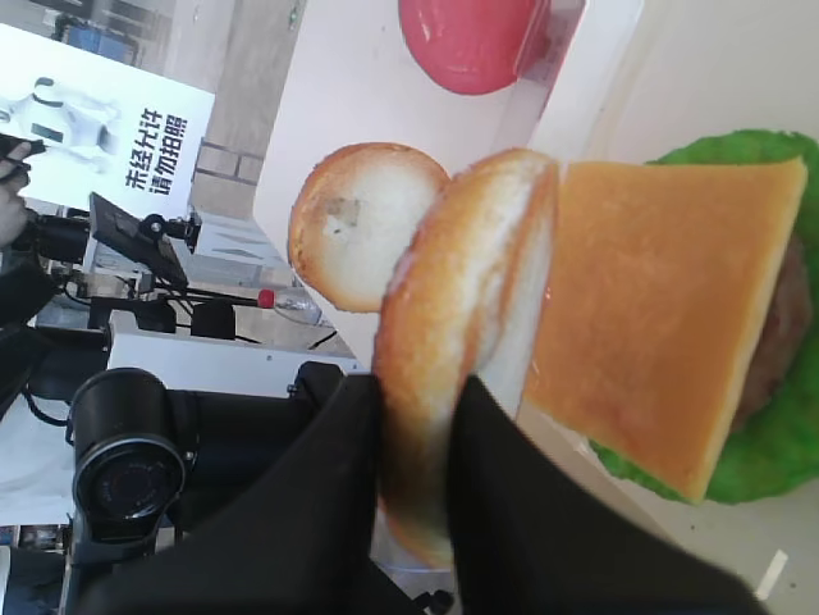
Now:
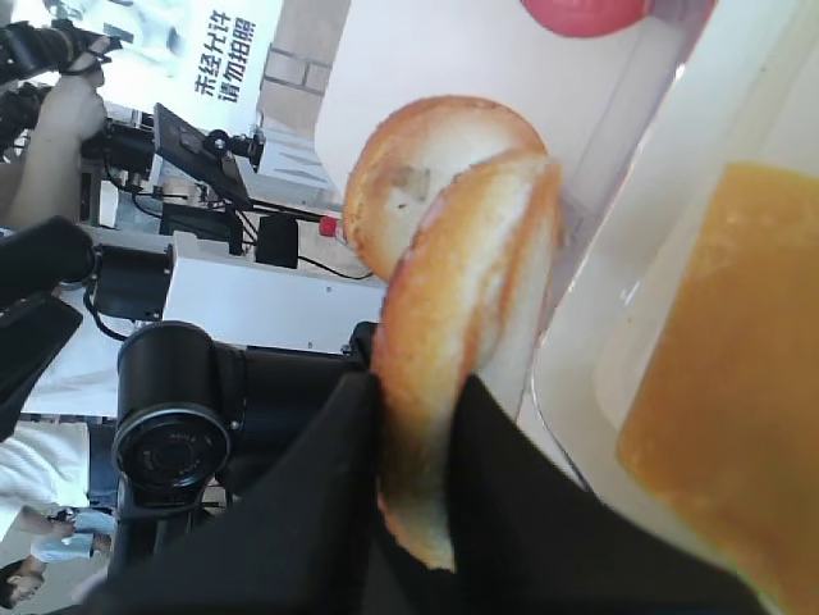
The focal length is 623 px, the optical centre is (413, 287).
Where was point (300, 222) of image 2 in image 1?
[236, 307]
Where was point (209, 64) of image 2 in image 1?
[140, 159]
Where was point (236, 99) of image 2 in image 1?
[167, 191]
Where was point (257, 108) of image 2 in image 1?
[189, 200]
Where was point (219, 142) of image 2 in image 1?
[155, 226]
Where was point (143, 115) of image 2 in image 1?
[70, 211]
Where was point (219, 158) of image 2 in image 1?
[155, 241]
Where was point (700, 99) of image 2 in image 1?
[560, 133]
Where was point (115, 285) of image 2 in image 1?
[50, 364]
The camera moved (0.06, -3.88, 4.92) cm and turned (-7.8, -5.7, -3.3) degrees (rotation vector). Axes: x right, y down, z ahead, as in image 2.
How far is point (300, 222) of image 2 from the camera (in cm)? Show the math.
In image 1: (236, 307)
Lens distortion: small
Corrected for the turn = (236, 307) rotated by (7.8, 5.7, 3.3) degrees = (302, 214)
Disparity in y = 214 - 222 = -8 px, too small to triangulate
Depth by eye ≈ 254.2 cm
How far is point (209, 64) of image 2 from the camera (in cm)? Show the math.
In image 1: (140, 159)
Lens distortion: small
Corrected for the turn = (140, 159) rotated by (7.8, 5.7, 3.3) degrees = (212, 60)
Disparity in y = 60 - 64 = -4 px, too small to triangulate
Depth by eye ≈ 273.8 cm
